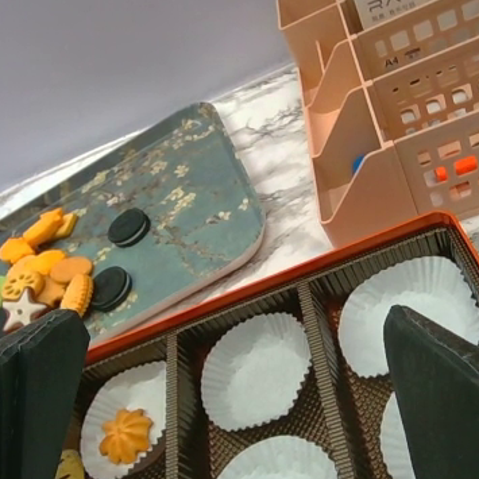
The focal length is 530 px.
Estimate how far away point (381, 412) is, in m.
0.318
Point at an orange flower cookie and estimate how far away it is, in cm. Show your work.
Pixel: (127, 433)
Edge pixels: (122, 463), (129, 410)
Size in pixels = √((129 − 122)² + (463 − 410)²) = 53 px
True size ≈ 3.7 cm
Depth = focal length × true size ÷ size in pixels = 530 × 3.7 ÷ 53 = 37.0 cm
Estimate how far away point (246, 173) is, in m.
0.521
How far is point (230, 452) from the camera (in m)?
0.349
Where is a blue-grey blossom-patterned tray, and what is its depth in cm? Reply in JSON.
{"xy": [181, 173], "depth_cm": 60.5}
